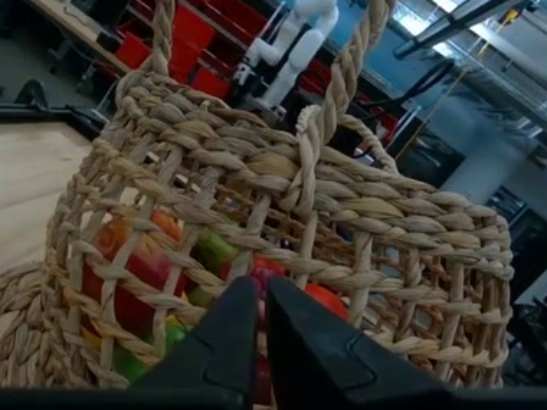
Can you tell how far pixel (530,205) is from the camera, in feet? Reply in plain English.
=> Looks like 14.8 ft.
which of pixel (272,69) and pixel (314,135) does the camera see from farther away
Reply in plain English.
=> The more distant is pixel (272,69).
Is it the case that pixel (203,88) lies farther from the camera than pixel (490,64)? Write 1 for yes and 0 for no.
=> 0
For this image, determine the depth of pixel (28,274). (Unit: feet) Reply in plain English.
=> That's 1.1 ft.
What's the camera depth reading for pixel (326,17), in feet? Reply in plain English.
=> Pixel (326,17) sits about 8.6 ft away.
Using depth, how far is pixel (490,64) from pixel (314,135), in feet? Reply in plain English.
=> About 15.5 ft.
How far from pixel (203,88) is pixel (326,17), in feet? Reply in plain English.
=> I get 2.6 ft.
